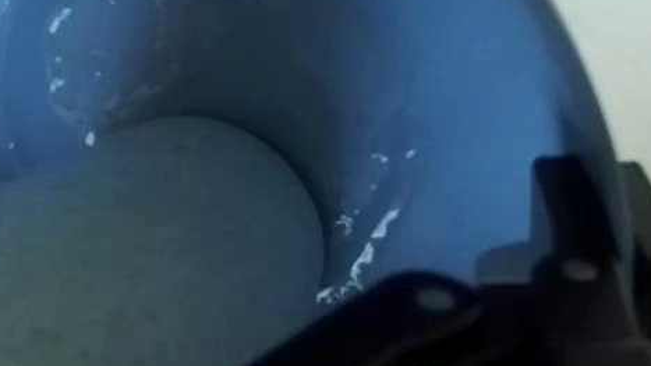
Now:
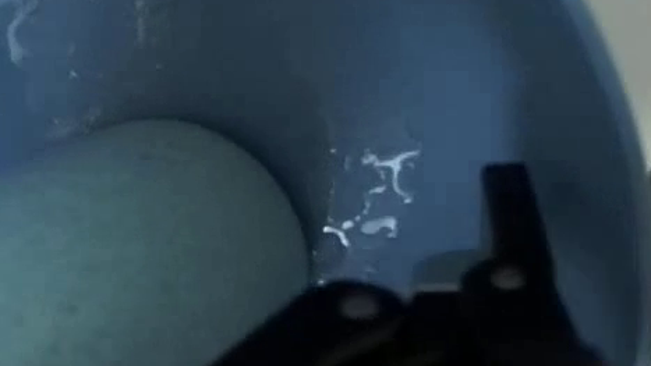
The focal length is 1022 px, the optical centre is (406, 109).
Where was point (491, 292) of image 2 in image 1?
on the gripper
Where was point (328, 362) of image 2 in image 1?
on the gripper
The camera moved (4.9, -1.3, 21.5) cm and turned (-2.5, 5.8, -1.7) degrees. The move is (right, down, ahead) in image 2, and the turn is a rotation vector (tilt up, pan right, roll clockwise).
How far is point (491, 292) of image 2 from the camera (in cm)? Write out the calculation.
Same point in image 1: it moves with the camera, so can't triangulate
Depth by eye ≈ 12.3 cm
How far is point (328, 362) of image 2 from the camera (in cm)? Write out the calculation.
Same point in image 1: it moves with the camera, so can't triangulate
Depth by eye ≈ 10.7 cm
